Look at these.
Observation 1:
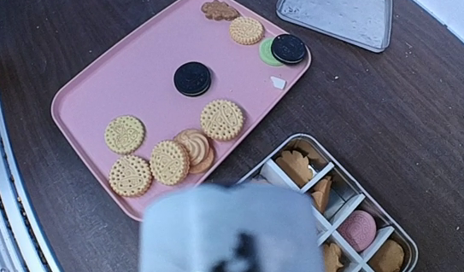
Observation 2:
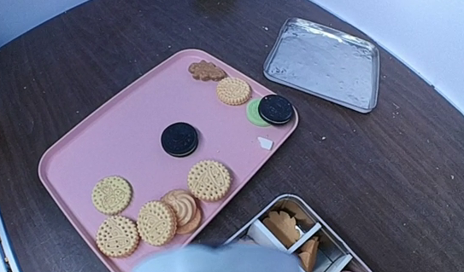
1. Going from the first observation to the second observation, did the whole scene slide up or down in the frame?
down
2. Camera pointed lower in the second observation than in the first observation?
no
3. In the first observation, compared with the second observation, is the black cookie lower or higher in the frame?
higher
